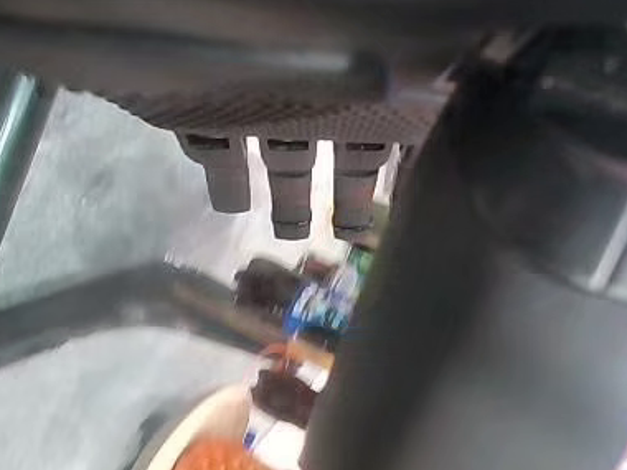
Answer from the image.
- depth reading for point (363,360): 60 mm.
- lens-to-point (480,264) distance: 49 mm.
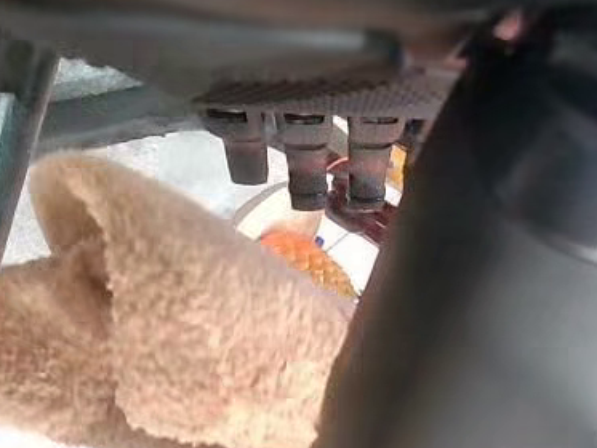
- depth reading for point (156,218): 92 mm.
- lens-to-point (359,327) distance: 70 mm.
